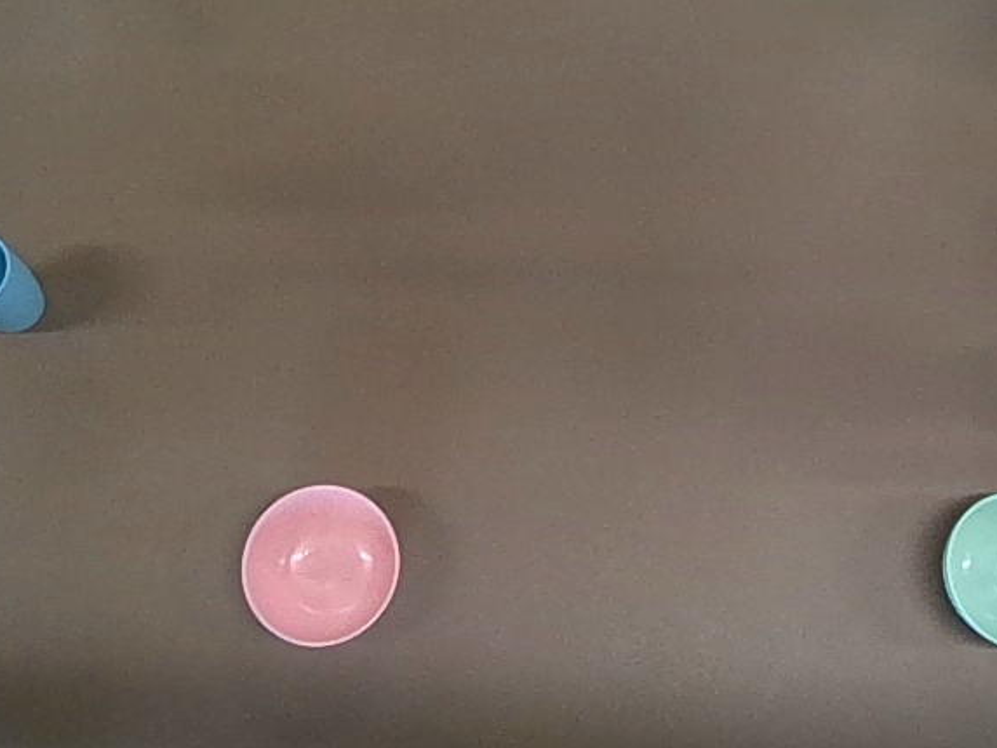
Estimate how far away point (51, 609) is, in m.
1.006
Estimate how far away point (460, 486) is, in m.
1.047
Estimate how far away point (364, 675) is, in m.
0.991
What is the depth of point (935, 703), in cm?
98.2
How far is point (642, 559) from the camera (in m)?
1.024
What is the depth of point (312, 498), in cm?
100.8
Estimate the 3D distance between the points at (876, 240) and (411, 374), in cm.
47.4
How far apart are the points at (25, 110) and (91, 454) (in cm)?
37.4
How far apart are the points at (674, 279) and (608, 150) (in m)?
0.153
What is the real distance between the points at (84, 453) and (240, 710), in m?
0.277
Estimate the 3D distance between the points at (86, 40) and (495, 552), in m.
0.682
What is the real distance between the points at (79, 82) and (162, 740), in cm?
65.3
